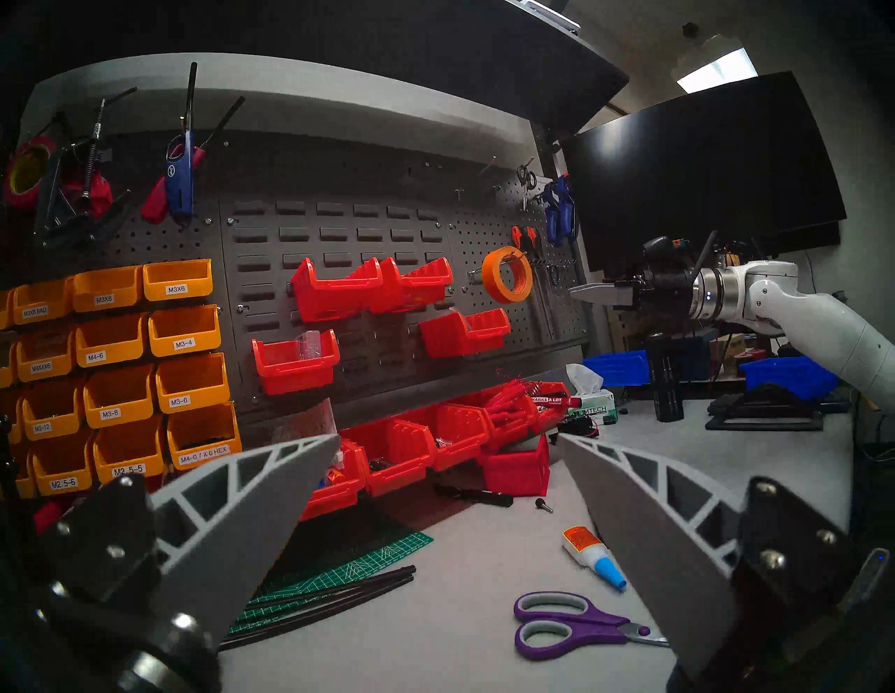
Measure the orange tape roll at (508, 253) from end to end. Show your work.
Real size ≈ 11.7 cm
Edge pixels: (502, 247), (510, 302)
Size in the image = √((510 − 502)² + (302 − 247)²) = 56 px
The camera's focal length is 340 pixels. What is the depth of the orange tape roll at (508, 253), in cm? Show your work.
Distance = focal length × real size / size in the image = 340 × 11.7 / 56 = 71.0 cm
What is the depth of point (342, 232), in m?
0.64
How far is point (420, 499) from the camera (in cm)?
60.7
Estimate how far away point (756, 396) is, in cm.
57.6
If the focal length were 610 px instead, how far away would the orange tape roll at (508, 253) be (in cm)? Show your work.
Distance = focal length × real size / size in the image = 610 × 11.7 / 56 = 127.4 cm
